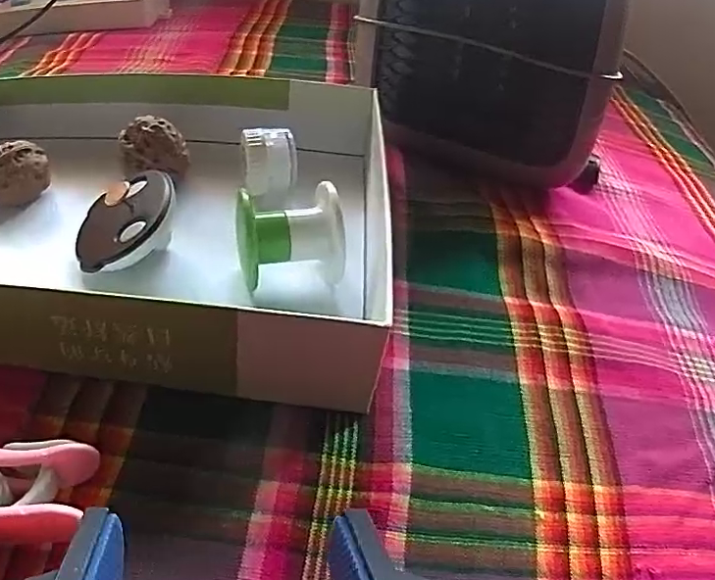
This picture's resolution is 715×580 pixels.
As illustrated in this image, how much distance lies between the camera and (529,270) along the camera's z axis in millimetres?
232

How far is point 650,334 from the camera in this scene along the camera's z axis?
21.9 centimetres

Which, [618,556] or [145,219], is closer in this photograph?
[618,556]

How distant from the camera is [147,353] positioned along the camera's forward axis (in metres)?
0.153

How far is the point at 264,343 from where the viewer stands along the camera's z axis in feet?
0.490

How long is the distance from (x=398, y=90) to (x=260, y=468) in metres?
0.182

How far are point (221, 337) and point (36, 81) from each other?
184 millimetres

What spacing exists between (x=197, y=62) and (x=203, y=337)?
270mm

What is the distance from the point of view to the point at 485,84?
0.810 feet

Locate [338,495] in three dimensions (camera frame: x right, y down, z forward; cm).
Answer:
(-0.4, 5.2, 14.8)

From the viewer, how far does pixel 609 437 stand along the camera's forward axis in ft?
0.581

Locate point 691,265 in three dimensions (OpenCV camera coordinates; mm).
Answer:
(165, -17, 264)

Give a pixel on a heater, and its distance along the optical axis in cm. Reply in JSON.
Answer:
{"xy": [500, 30], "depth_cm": 23.3}

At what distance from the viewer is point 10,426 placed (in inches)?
5.72

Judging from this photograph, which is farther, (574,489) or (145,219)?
(145,219)

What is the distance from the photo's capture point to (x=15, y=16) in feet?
1.285

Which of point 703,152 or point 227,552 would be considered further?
point 703,152

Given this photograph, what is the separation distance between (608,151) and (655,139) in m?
0.074
